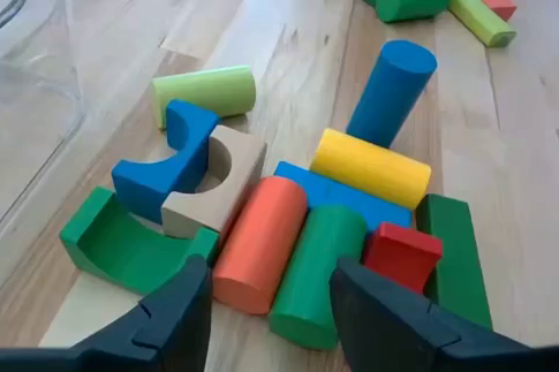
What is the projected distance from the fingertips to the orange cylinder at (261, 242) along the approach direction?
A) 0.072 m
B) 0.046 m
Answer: B)
